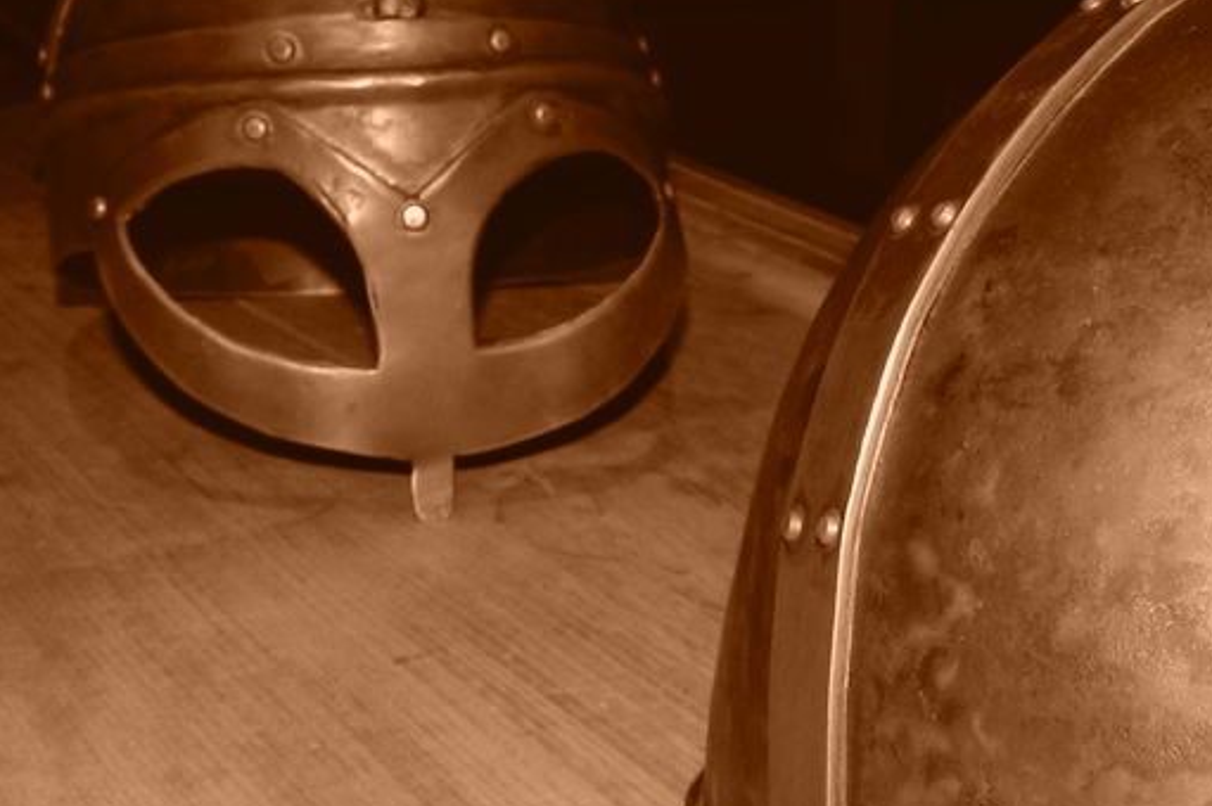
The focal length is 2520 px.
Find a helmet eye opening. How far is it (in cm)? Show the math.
Pixel: (257, 266)
Edges: (148, 197), (375, 337)
Apparent size = √((375 - 148)² + (337 - 197)²) = 267 px
True size ≈ 9.1 cm
Depth = focal length · true size / apparent size = 2520 · 9.1 / 267 = 85.9 cm
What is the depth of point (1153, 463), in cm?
38.6
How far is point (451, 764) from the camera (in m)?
0.57
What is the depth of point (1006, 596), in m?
0.40
